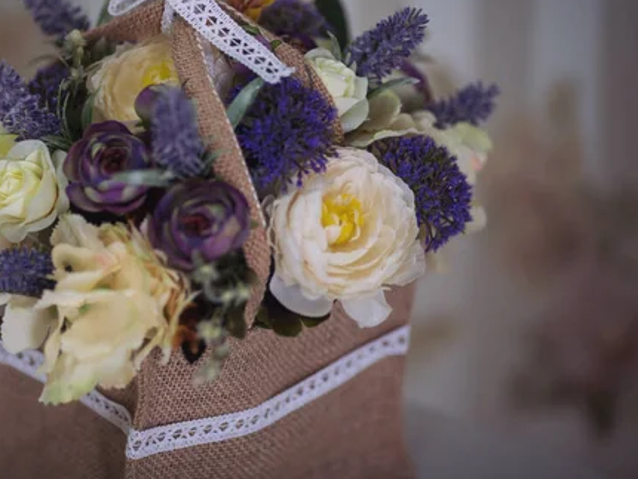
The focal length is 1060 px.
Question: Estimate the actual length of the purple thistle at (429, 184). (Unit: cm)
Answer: Approx. 5.8 centimetres.

